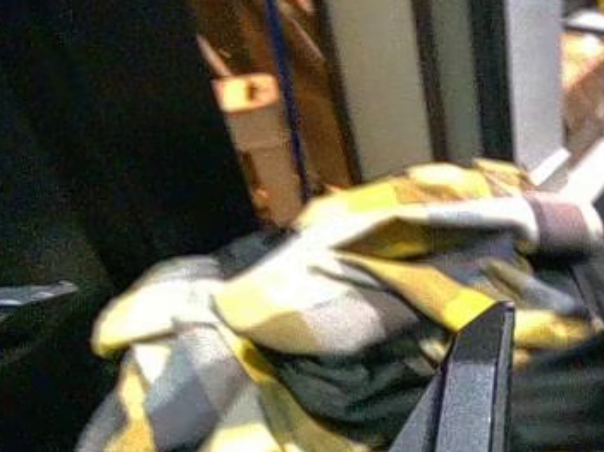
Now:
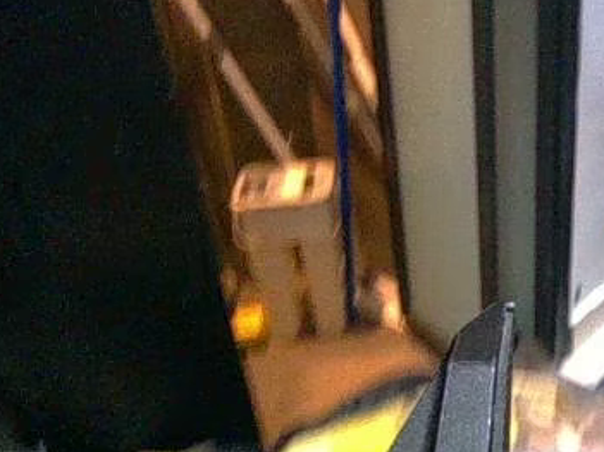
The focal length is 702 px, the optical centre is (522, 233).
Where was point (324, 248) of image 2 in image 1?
[274, 153]
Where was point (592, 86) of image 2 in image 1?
out of view
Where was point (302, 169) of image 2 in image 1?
[241, 79]
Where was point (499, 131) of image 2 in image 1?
[435, 13]
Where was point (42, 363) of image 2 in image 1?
[86, 178]
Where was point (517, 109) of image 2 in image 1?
out of view
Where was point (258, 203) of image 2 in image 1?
hidden
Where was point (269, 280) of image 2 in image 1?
hidden
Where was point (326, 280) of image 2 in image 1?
[283, 187]
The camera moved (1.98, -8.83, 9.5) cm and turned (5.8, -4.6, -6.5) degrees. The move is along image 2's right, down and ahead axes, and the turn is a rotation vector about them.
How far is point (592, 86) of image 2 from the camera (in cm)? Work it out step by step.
Same point in image 1: out of view, so can't triangulate
Depth ≈ 113.0 cm
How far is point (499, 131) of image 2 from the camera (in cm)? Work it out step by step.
Same point in image 1: (435, 13)
Lens distortion: small
Without the rotation = (435, 13) rotated by (-5.8, 4.6, 6.5) degrees = (514, 85)
Parallax in y = 85 − 131 = -46 px
Pixels from centre = 85 − 233 = -148 px
Depth = (focal length × move down − pixels from centre × move ahead) / parallax = (702 × (-8.83) − (-148) × 9.5) / (-46) = (-6198.66 − (-1406)) / (-46) = -4792.66 / (-46) = 104.2 cm
